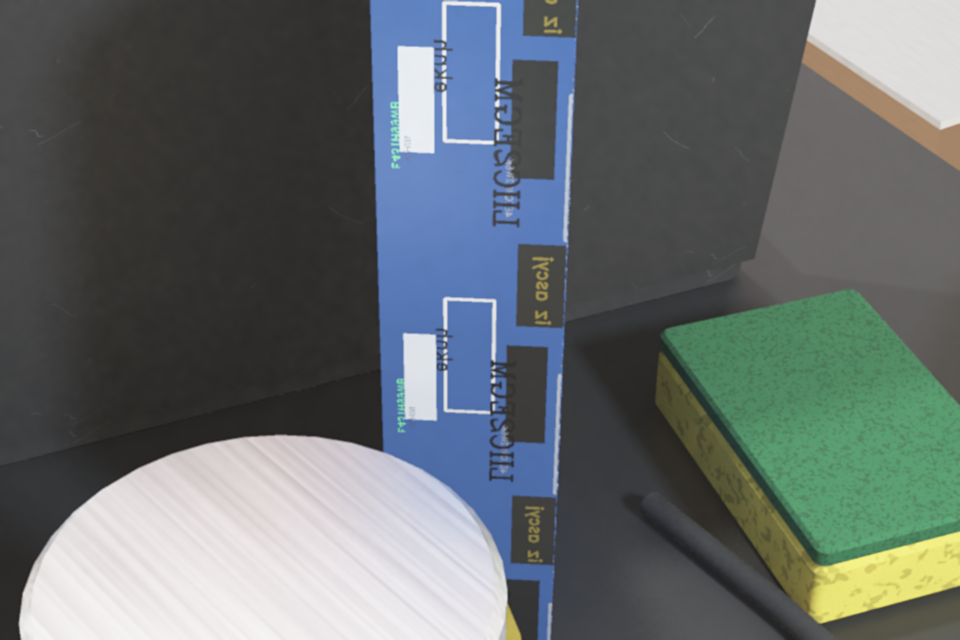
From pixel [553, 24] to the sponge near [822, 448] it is 0.179 metres.
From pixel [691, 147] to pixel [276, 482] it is 0.225 metres.
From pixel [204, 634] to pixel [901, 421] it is 0.234 metres.
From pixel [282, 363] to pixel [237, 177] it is 0.071 metres.
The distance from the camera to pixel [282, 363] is 0.517 metres.
